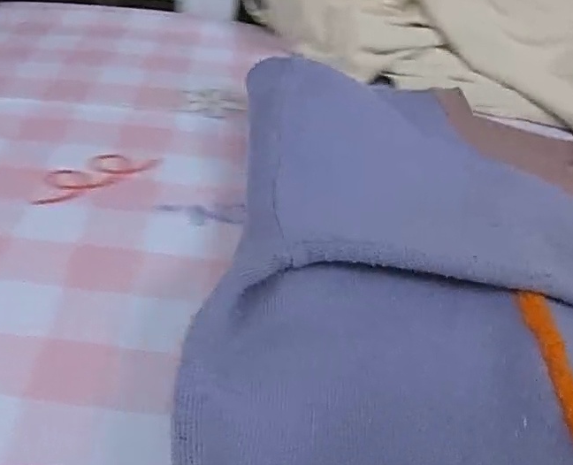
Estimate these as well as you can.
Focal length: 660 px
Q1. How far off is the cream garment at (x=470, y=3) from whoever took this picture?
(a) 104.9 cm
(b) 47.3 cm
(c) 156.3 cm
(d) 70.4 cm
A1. b

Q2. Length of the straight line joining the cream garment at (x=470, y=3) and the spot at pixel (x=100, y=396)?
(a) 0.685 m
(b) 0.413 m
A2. b

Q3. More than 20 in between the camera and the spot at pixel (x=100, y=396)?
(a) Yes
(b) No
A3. b

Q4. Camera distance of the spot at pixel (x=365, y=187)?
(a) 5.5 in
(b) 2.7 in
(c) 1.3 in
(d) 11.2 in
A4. d

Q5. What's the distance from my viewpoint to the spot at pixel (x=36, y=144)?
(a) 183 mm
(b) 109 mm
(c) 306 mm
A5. c

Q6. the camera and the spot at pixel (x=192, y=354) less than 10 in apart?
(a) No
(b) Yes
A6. b

